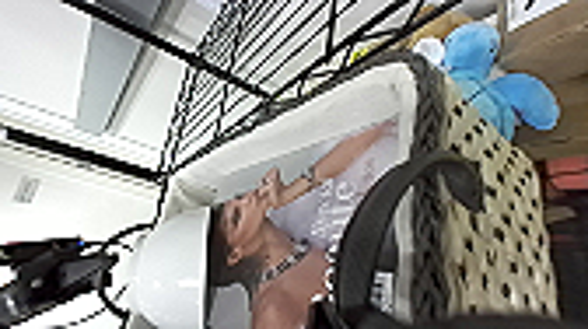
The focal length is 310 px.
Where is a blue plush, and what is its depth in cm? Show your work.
Location: (512, 96)
Endpoints: (452, 33), (536, 127)
Size in pixels = √((536 - 452)² + (127 - 33)²) = 126 px
Actual size ≈ 16.8 cm
Depth = focal length · actual size / size in pixels = 310 · 16.8 / 126 = 41.3 cm
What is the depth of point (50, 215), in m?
2.277
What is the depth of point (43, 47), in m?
0.880
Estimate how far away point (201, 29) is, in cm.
77.2
